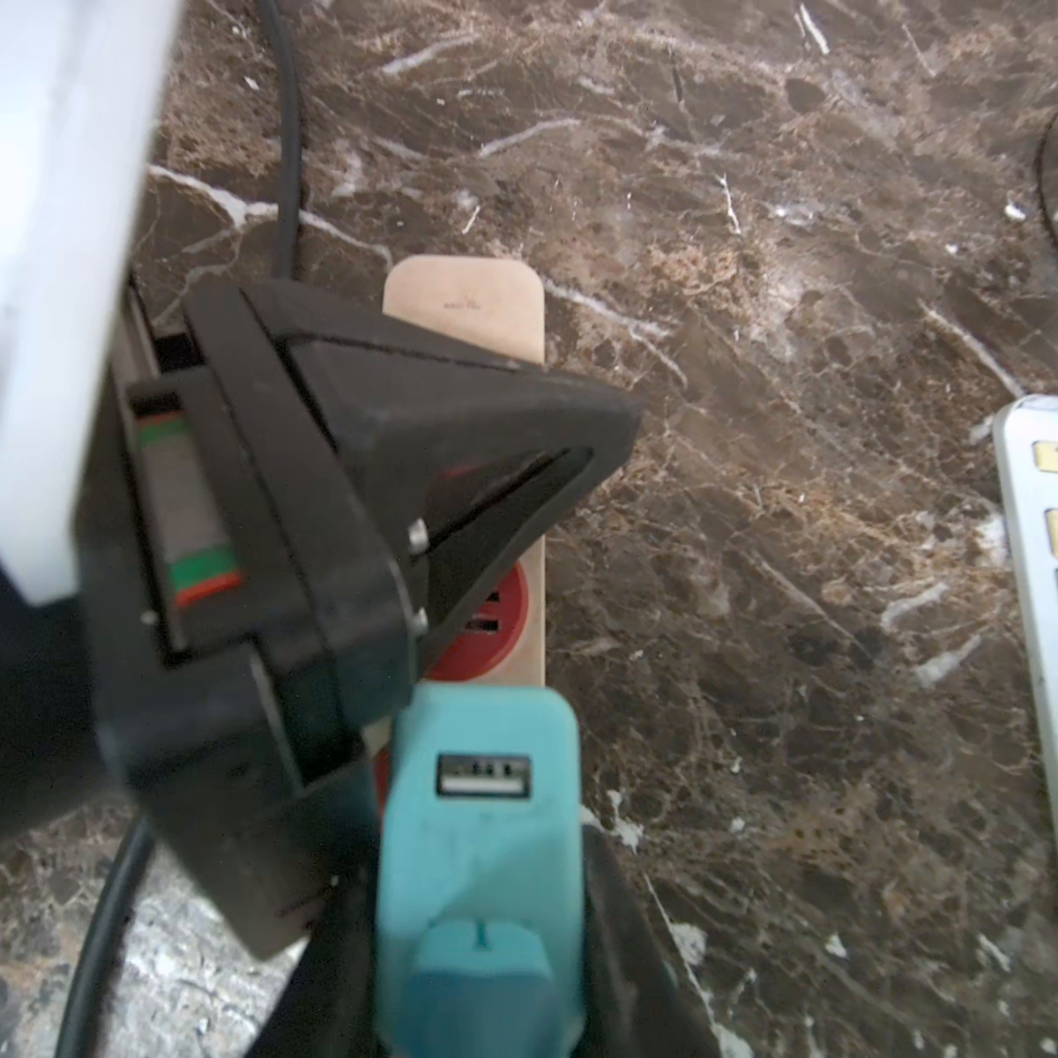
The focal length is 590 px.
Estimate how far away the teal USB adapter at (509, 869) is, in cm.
7.1
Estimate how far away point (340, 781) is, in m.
0.066
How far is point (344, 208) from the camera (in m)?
0.210
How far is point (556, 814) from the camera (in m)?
0.074
